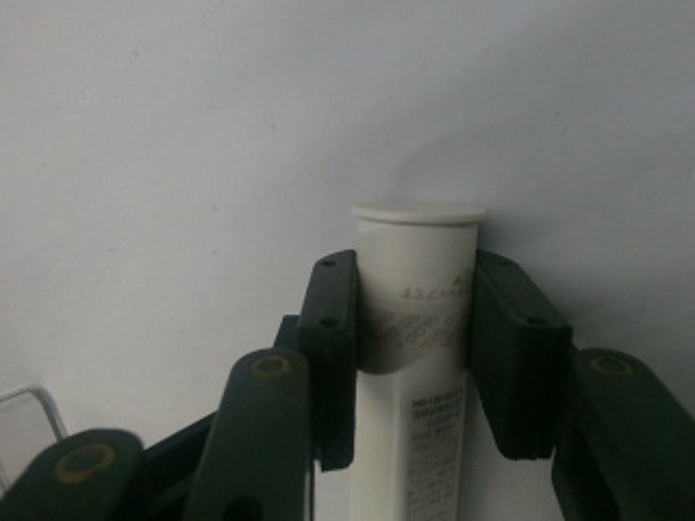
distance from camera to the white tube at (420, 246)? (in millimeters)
In this image, the depth of the white tube at (420, 246) is roughly 81 mm.
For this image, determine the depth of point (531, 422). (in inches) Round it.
From the viewpoint of this photo, point (531, 422) is 3 in away.
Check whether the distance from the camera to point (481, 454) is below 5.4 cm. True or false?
False
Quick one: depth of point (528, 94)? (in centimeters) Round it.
Along the camera's viewing axis, point (528, 94) is 9 cm out.
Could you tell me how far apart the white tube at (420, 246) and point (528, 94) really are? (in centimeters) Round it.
The vector from the white tube at (420, 246) to point (528, 94) has a length of 4 cm.
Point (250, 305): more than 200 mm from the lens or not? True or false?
False
